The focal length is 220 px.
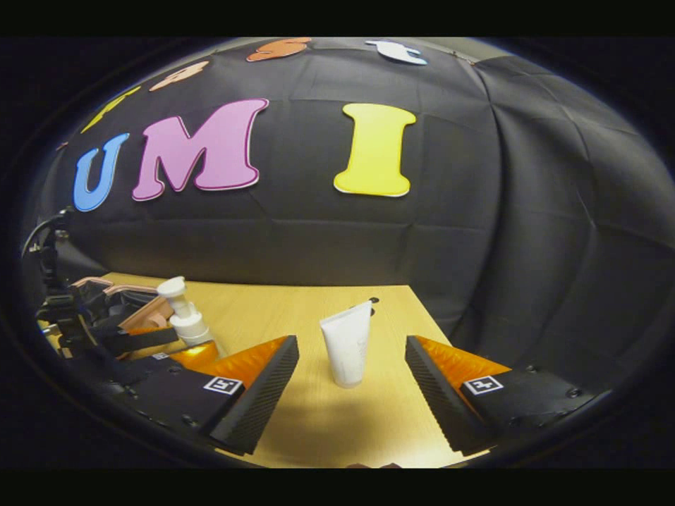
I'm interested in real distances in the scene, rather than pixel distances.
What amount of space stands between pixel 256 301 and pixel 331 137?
41.9 cm

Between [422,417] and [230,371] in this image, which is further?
[422,417]

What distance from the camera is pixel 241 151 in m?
0.36

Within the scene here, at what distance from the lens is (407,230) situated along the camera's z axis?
47.6 centimetres

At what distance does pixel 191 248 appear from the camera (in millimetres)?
463

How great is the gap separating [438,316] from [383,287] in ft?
0.88

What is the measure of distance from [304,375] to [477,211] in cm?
55.9

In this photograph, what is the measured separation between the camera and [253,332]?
12.22 inches

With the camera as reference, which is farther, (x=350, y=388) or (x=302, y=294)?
(x=302, y=294)

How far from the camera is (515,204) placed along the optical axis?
1.351ft

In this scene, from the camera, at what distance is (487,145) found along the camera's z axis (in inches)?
14.72

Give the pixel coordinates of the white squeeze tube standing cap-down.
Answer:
(347, 342)

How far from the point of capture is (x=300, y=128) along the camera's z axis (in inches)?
14.05

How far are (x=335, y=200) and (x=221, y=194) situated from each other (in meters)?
0.26

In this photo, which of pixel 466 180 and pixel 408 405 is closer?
pixel 408 405

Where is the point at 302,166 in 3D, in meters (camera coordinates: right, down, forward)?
(-0.072, -0.201, 0.398)

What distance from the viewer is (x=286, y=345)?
12.4 centimetres

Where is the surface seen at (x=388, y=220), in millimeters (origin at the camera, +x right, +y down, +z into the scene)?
(113, -82, 462)
